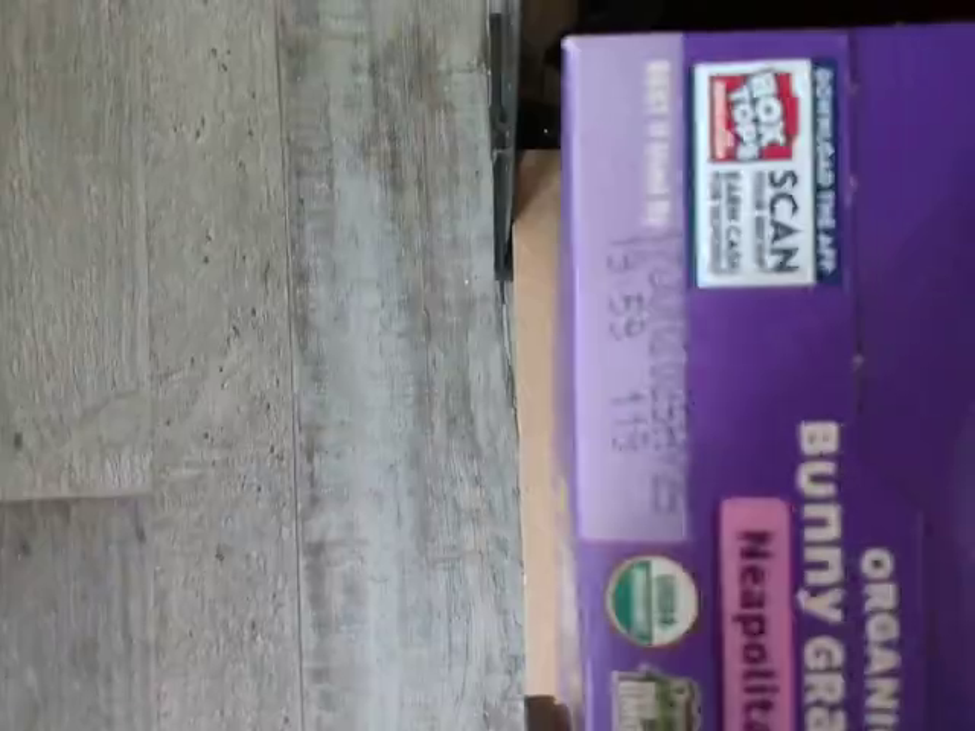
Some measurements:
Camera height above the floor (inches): 14.7
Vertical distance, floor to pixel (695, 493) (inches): 10.7
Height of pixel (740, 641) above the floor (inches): 10.8
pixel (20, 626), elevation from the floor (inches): 0.0
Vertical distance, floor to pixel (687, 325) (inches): 10.7
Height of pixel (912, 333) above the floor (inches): 10.8
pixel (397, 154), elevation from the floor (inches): 0.0
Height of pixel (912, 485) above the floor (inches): 10.8
